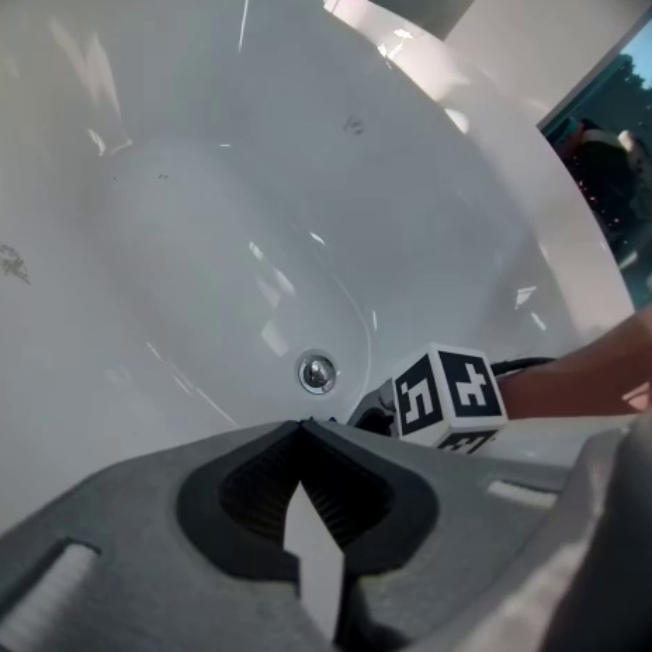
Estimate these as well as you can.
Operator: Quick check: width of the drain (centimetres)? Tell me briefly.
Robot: Somewhere near 6.9 cm.
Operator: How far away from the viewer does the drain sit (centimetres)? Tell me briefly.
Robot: About 36.9 cm.
